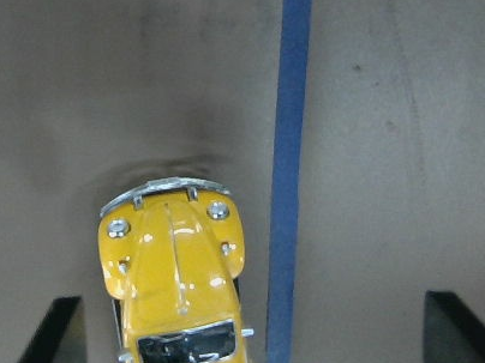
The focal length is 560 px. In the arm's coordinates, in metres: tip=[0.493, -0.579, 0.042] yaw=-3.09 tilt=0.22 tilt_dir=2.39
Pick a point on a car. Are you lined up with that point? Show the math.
Car: pixel (171, 234)
Spot straight below the gripper: (236, 272)
Gap right in the image ≈ -0.020 m
Gap up in the image ≈ 0.014 m
Image right, in the arm's axes = (cos(yaw), sin(yaw)) = (cos(-3.09), sin(-3.09)) = (-0.999, -0.052)
Image up, in the arm's axes = (-sin(yaw), cos(yaw)) = (0.052, -0.999)
Move = gap right * image right + gap up * image up = -0.020 * (-0.999, -0.052) + 0.014 * (0.052, -0.999) = (0.021, -0.013) m
New position = tip + move = (0.493, -0.579) + (0.021, -0.013) = (0.514, -0.592) m
Length of the move = sqrt(0.021^2 + (-0.013)^2) = 0.025 m
Lined up (within 0.02 m)? 0.025 >= 0.02, so no
